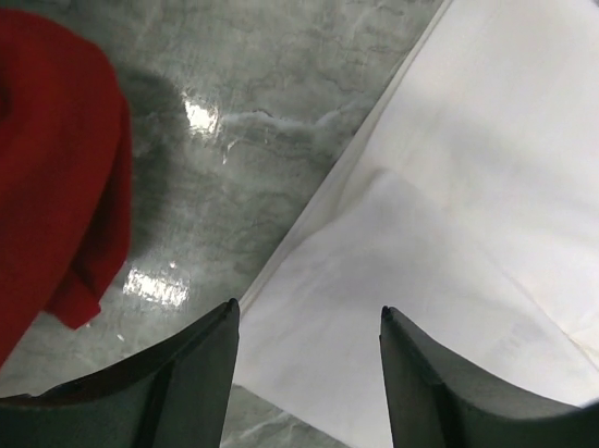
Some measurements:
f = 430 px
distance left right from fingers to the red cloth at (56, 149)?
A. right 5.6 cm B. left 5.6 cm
B. left 5.6 cm
